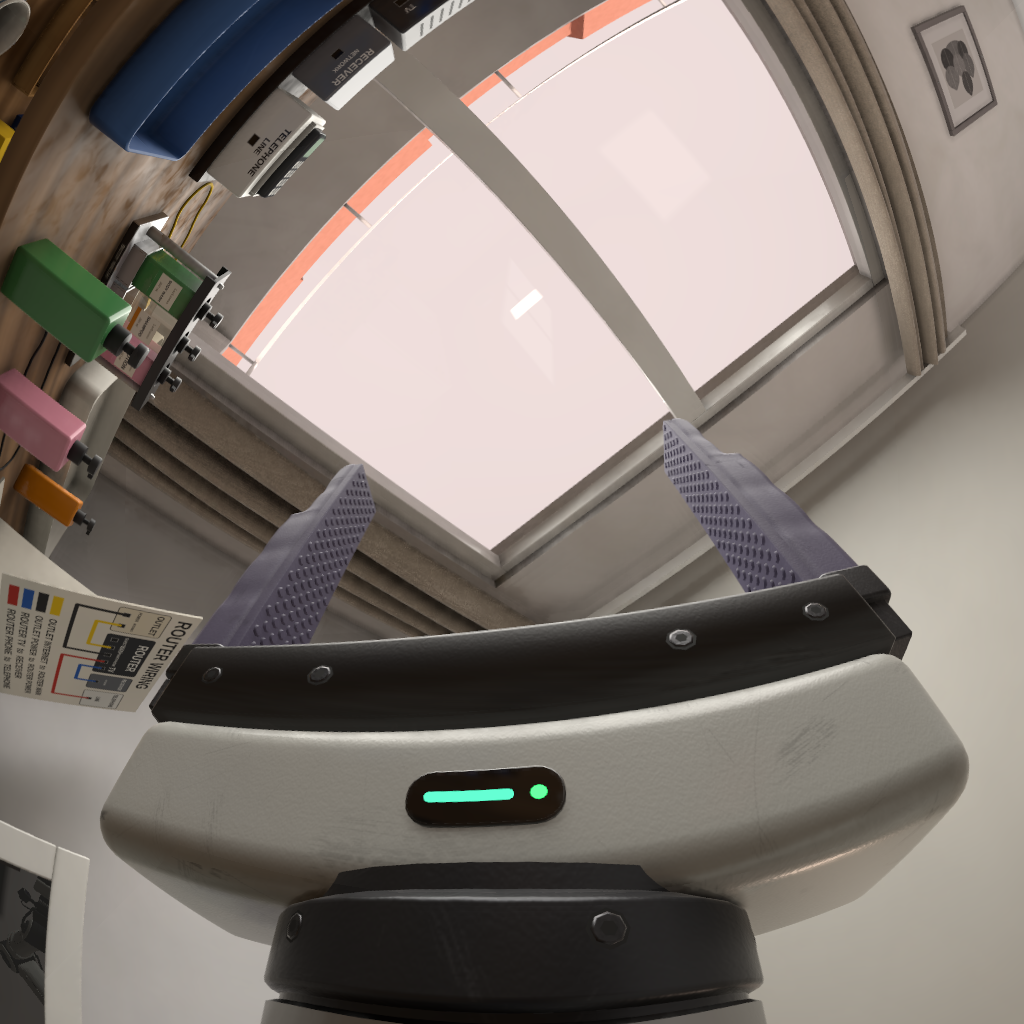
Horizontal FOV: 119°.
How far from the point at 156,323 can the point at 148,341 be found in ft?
0.091

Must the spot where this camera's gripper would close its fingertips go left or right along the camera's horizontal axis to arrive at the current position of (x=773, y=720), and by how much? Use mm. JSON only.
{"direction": "right", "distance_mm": 32}

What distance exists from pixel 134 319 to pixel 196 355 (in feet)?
0.326

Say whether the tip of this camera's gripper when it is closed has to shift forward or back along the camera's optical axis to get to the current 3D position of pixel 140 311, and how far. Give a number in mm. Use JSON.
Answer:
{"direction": "forward", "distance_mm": 236}

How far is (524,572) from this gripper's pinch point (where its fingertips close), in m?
1.422

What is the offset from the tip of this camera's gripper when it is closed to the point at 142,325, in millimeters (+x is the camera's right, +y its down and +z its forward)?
(-454, -209, 247)

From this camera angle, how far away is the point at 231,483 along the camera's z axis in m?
1.045

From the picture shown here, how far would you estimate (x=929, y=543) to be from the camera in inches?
42.46

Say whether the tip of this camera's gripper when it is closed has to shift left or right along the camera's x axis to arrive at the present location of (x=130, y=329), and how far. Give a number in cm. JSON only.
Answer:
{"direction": "left", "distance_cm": 47.4}

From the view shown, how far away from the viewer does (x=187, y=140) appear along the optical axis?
0.270 metres

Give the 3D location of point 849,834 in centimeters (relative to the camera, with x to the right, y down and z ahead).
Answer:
(3.8, 3.6, 3.7)

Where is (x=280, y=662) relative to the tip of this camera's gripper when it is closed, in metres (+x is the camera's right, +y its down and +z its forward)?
(-0.042, 0.046, -0.129)

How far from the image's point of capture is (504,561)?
1.625m

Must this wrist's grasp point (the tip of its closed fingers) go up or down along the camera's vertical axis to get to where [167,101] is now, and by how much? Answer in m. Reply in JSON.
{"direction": "up", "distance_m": 0.322}

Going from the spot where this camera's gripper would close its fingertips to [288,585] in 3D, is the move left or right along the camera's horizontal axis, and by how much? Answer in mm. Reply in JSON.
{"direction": "left", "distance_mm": 65}

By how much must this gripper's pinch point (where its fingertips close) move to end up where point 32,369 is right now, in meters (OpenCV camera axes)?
(-0.540, -0.141, 0.141)

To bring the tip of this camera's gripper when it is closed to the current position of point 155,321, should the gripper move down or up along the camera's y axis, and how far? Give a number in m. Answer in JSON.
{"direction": "up", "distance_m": 0.212}

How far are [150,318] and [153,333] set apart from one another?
2.0 cm

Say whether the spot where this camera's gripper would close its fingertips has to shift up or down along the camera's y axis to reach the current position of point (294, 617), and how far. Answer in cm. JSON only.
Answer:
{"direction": "down", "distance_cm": 5.0}

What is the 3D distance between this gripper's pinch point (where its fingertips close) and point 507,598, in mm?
1508
